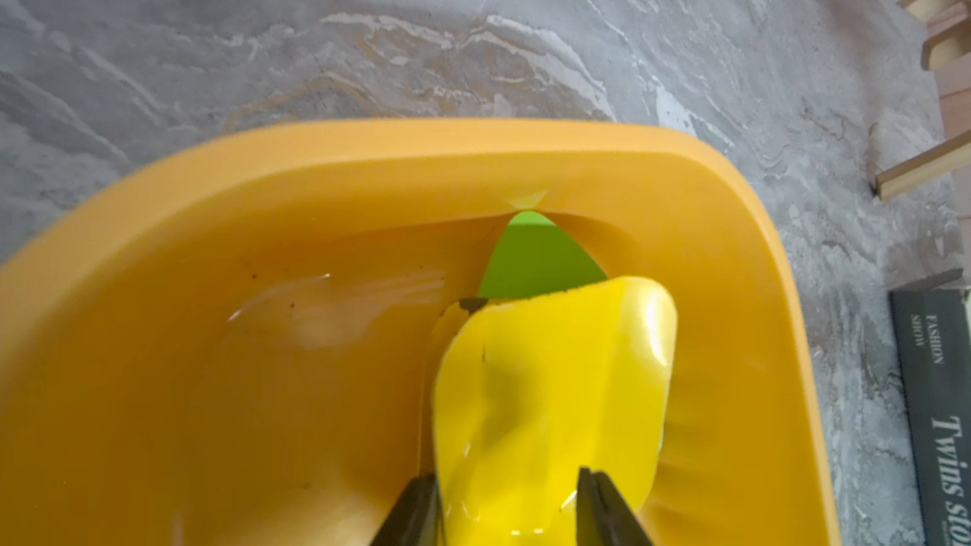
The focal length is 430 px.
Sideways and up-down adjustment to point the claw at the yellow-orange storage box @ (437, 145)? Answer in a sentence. Move 1.2 centimeters left and 7.0 centimeters up to align with the yellow-orange storage box @ (437, 145).
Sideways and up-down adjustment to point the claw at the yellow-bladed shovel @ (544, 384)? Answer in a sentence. Move 0.9 centimeters right and 1.3 centimeters up to align with the yellow-bladed shovel @ (544, 384).
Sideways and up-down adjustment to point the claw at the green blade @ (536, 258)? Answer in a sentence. Move 0.9 centimeters right and 2.6 centimeters up to align with the green blade @ (536, 258).
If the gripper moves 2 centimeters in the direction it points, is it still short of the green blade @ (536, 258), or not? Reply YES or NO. YES.
